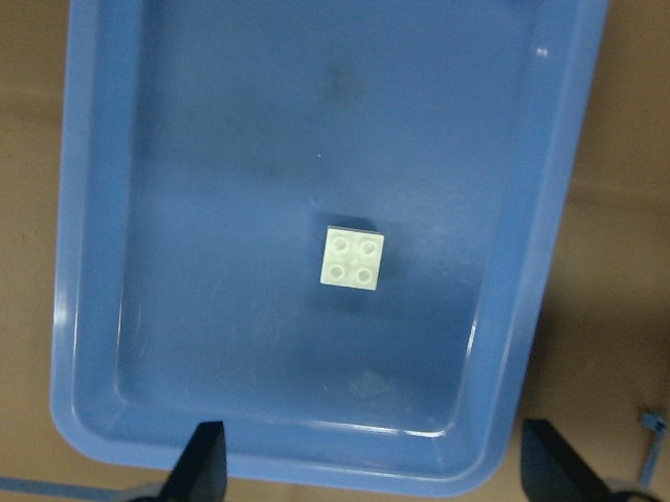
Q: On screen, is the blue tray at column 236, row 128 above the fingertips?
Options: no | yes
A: yes
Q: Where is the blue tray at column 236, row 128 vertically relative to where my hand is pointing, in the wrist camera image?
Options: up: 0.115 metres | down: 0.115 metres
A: up: 0.115 metres
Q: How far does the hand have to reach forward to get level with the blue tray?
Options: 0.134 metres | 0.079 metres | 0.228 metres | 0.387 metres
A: 0.134 metres
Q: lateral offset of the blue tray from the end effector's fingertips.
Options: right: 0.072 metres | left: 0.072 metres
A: left: 0.072 metres
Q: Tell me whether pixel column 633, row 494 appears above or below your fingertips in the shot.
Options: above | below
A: below
